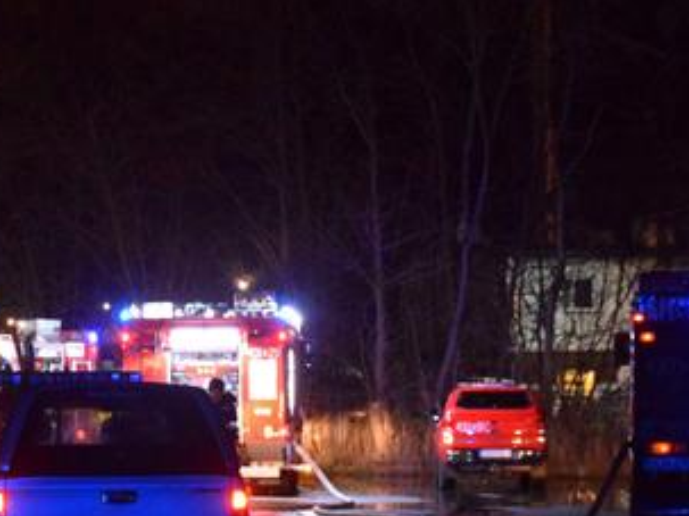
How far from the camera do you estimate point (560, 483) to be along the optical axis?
3316 centimetres

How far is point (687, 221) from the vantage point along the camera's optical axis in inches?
2205

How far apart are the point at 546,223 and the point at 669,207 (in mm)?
8749

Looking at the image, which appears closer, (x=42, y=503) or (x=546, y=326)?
(x=42, y=503)

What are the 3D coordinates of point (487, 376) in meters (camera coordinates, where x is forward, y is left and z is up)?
(46.33, -3.42, -2.83)

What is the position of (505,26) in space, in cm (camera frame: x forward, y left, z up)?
(4422, -363, 523)

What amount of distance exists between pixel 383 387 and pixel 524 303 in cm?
401

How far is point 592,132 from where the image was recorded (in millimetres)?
45854

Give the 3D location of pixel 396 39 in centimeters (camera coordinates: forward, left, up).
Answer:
(4552, -121, 509)

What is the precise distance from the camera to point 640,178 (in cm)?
5382

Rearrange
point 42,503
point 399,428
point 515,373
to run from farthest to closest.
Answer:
point 515,373, point 399,428, point 42,503

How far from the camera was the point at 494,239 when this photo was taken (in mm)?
47816

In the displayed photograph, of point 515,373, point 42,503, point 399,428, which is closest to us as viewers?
point 42,503

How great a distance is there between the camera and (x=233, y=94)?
154 feet

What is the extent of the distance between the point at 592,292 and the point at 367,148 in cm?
889

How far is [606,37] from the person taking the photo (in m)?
41.3

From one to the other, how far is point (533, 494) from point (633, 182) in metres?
24.6

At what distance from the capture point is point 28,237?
5606 centimetres

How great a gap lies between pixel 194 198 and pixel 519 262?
10.8 meters

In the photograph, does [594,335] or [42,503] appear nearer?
[42,503]

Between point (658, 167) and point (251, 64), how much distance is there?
12704 millimetres

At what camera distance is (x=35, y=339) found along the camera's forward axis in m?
31.9
